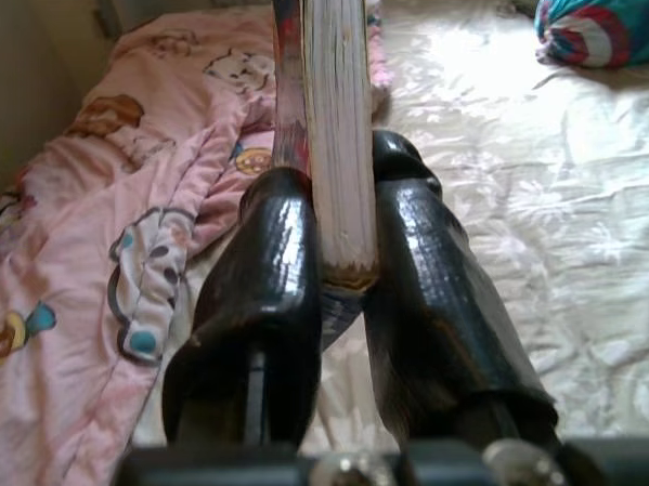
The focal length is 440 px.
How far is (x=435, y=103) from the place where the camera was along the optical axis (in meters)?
0.843

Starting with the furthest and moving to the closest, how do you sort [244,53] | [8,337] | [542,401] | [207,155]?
[244,53]
[207,155]
[8,337]
[542,401]

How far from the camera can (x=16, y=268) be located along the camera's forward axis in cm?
52.3

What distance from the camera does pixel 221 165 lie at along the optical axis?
65.6 centimetres

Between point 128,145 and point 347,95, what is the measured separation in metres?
0.786

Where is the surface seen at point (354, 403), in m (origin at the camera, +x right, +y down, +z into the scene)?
(0.030, 0.160, 0.436)

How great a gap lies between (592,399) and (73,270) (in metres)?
0.577

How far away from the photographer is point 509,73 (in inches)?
35.43

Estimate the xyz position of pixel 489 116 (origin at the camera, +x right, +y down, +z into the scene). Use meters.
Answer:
(0.304, -0.235, 0.799)

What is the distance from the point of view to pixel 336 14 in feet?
0.224

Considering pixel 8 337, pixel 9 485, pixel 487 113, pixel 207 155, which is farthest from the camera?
pixel 487 113

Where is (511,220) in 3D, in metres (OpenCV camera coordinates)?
(0.262, -0.032, 0.608)

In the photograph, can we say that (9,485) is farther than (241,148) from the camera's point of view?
No

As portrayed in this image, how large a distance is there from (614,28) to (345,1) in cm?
98.4

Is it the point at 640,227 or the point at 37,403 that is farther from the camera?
the point at 640,227

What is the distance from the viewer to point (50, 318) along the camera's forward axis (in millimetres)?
465

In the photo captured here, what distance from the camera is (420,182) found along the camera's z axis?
0.076 meters

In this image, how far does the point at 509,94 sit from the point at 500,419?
0.905 metres

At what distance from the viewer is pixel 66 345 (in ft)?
1.477

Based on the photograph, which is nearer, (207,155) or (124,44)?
(207,155)

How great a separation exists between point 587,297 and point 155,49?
1.054 meters

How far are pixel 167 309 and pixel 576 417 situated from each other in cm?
44.0

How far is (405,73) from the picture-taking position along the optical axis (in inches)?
36.84
